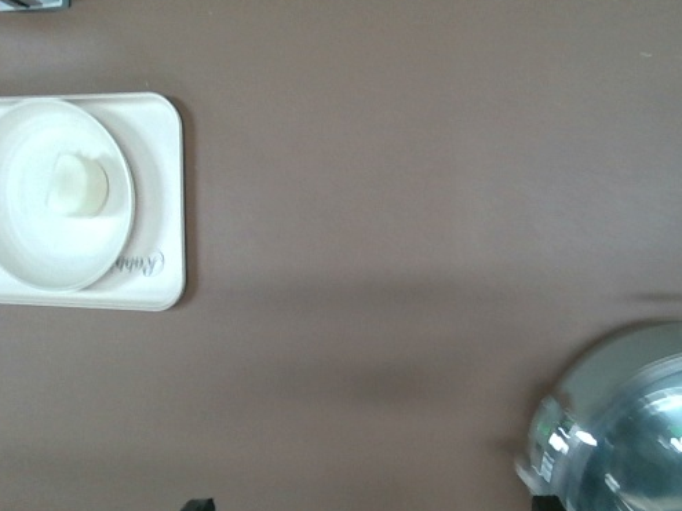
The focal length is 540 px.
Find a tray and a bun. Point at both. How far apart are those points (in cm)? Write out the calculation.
Tray: at (150, 276), depth ≈ 56.2 cm
Bun: at (72, 183), depth ≈ 56.4 cm
Gap in the image plane ≈ 13.1 cm
Depth gap = 56.4 - 56.2 = 0.2 cm
Distance = sqrt(gap in the image plane^2 + depth gap^2) = sqrt(13.1^2 + 0.2^2) = 13.1 cm
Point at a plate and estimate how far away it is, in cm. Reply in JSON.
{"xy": [19, 214], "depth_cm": 58.8}
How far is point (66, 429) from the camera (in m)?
0.612
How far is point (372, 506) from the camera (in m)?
0.548
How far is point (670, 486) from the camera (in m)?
0.445
